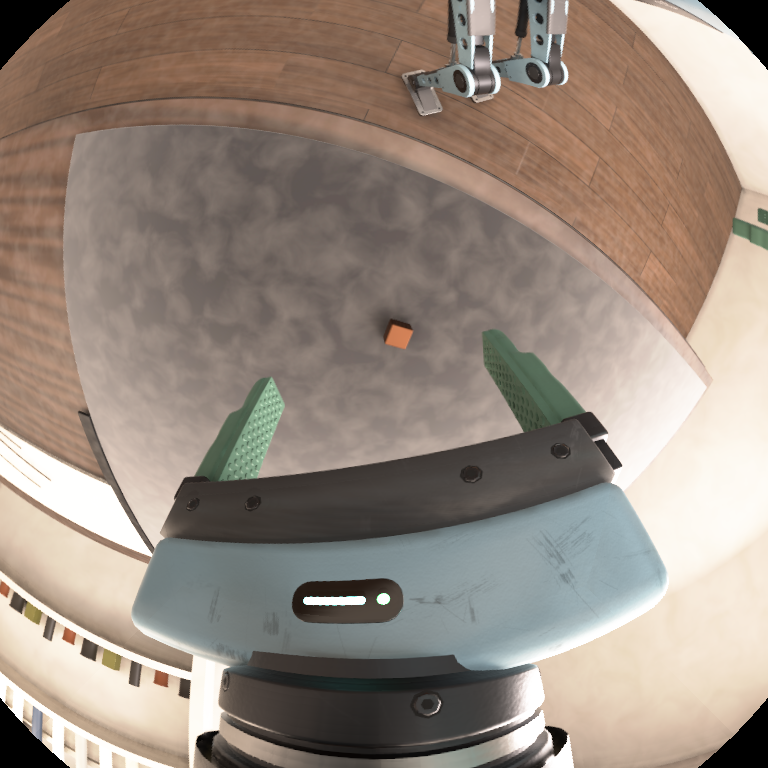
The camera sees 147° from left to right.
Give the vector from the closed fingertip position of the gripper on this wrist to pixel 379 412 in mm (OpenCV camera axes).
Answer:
(-4, 53, 326)

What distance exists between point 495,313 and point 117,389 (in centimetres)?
65.7

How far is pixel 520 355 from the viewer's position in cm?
11.4

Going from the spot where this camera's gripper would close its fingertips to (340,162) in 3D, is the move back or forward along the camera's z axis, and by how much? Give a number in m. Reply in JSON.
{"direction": "forward", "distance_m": 0.118}

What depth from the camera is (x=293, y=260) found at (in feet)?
1.086

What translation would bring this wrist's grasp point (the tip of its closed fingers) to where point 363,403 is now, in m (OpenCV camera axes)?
(-0.028, 0.038, 0.312)

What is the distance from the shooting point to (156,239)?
0.919 ft

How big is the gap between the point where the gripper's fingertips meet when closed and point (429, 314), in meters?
0.262

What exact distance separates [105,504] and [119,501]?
106mm

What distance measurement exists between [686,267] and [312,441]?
241.0 cm

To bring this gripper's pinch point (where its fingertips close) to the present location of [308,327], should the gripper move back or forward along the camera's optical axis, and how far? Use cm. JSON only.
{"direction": "forward", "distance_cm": 23.1}

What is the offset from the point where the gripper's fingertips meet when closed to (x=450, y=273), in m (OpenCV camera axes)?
(0.089, -0.135, 0.208)

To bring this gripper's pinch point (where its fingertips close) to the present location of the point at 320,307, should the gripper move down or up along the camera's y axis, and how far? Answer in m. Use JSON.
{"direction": "up", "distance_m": 0.091}

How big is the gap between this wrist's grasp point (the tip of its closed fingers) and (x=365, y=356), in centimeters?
26.8

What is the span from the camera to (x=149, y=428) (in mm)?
451

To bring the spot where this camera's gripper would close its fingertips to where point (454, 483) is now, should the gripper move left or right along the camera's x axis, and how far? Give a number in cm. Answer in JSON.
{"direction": "right", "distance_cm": 1.8}

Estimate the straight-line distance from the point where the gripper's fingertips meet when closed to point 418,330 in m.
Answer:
0.264

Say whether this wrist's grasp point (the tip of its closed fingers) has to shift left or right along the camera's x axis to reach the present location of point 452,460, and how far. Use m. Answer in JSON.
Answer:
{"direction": "right", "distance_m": 0.019}

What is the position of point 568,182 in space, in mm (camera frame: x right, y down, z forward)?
(811, -885, 926)

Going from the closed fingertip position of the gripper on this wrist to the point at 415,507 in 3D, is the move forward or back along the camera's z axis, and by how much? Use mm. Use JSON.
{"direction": "back", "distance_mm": 98}
